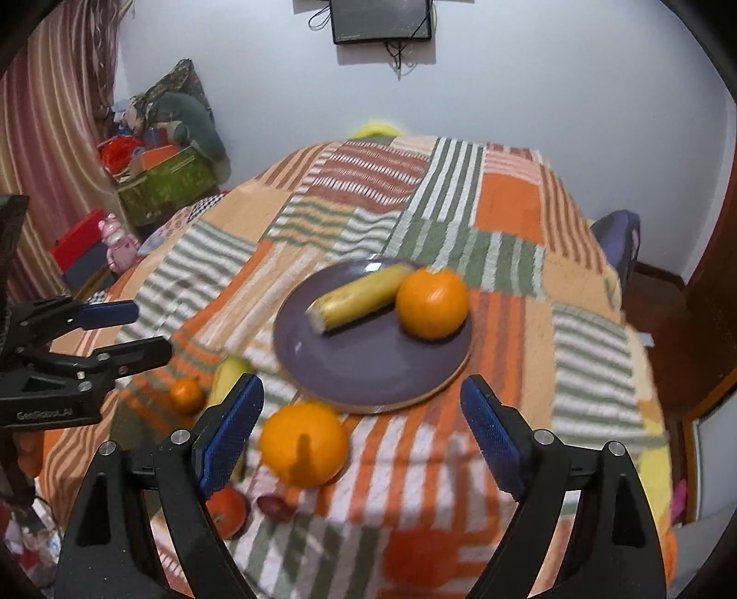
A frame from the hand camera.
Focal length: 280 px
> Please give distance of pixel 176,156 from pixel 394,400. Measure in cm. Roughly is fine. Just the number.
155
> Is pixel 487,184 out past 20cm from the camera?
yep
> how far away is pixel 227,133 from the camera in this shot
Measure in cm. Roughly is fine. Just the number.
122
